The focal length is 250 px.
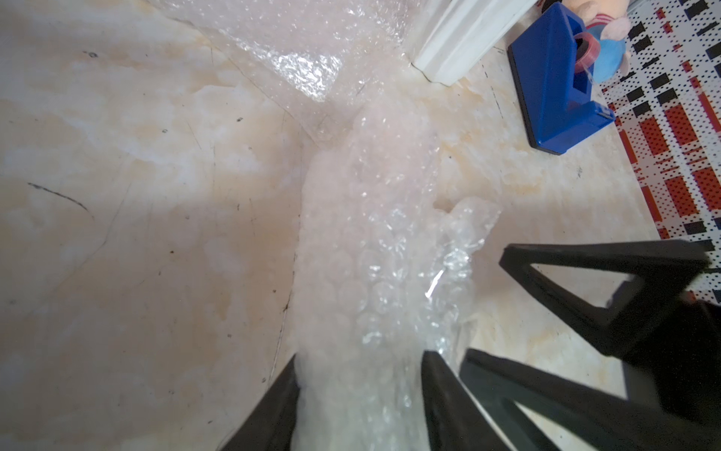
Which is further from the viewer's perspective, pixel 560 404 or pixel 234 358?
pixel 234 358

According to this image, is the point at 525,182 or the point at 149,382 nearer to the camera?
the point at 149,382

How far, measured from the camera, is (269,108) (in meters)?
0.174

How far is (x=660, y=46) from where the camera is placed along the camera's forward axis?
46.2 centimetres

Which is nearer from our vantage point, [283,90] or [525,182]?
[283,90]

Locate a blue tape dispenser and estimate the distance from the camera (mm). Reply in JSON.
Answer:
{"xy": [561, 77], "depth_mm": 288}

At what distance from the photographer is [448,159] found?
24.1 centimetres

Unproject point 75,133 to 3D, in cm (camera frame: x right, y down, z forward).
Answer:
(-14.4, -4.2, 12.6)

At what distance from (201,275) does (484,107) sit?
1.030ft

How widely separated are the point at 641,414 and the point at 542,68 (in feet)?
1.161

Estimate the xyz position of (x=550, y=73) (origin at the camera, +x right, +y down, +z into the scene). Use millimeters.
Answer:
(221, -165, 298)

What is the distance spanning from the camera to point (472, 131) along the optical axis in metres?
0.269

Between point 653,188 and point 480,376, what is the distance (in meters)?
0.650

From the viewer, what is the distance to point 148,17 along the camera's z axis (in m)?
0.154

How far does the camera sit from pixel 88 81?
134 mm

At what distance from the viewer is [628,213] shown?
394 millimetres

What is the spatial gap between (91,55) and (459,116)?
0.281 m

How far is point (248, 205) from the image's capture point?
0.501ft
